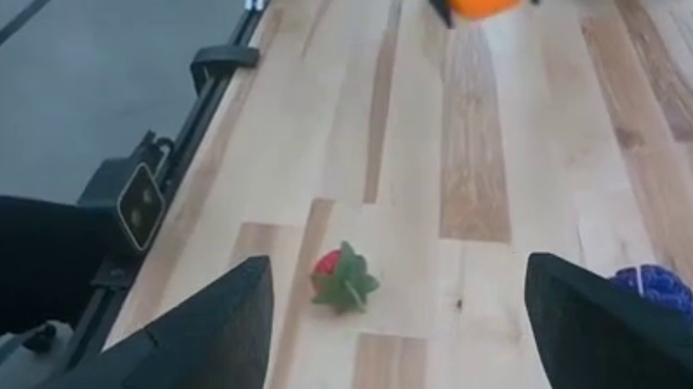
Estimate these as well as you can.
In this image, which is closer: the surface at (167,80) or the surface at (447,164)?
The surface at (447,164)

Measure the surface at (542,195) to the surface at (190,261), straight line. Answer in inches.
9.5 in

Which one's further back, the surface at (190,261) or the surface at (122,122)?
The surface at (122,122)

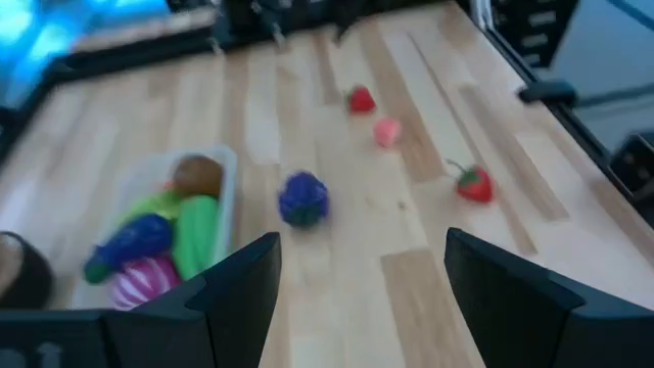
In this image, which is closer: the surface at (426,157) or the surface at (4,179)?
The surface at (426,157)

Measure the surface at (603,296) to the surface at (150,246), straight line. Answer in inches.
11.6 in

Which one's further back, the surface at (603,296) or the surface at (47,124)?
The surface at (47,124)

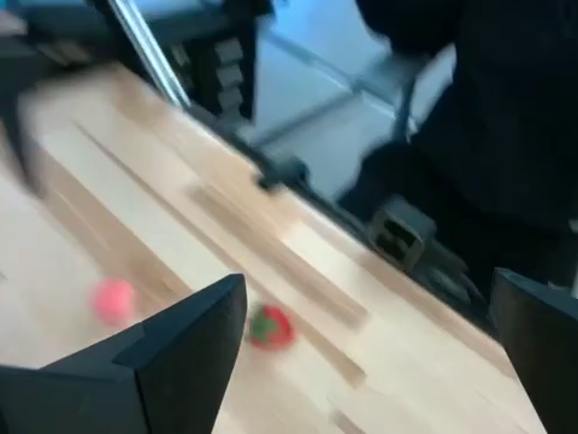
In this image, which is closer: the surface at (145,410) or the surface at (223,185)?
The surface at (145,410)

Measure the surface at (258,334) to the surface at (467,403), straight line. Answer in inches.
6.5 in

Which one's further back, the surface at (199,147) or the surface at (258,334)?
The surface at (199,147)

